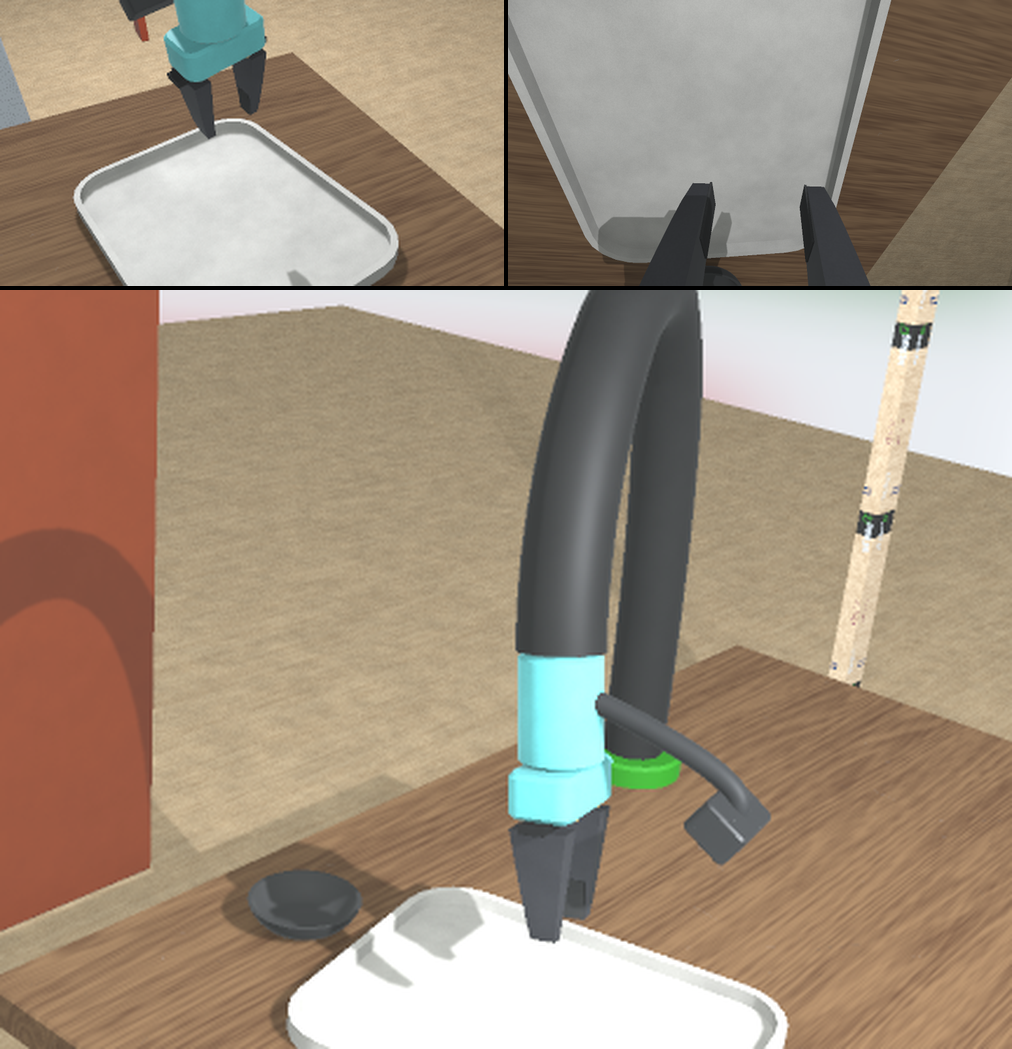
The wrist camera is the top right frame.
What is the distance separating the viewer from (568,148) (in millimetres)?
197

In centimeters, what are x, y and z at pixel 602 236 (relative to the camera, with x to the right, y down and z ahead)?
(-14.7, 8.7, 24.7)

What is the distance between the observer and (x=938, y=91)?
0.704 feet

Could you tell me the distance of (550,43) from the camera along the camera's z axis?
16.0 cm

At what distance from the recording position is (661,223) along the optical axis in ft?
0.819

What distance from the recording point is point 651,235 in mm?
257

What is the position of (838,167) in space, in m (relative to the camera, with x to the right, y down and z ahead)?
(0.065, 0.020, 0.228)

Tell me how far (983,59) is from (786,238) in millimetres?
224

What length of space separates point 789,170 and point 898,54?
0.118m

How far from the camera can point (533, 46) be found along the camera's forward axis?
16.0cm

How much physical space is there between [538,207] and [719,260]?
0.177 meters

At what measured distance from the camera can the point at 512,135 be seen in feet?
0.623

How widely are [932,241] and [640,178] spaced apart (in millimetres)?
1705

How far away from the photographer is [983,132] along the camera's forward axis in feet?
3.666

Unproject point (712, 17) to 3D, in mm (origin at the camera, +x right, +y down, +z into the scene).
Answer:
(-29, -75, 164)

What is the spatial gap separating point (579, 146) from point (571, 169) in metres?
0.022

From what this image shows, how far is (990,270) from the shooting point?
1.721 m

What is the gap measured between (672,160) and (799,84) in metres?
0.114
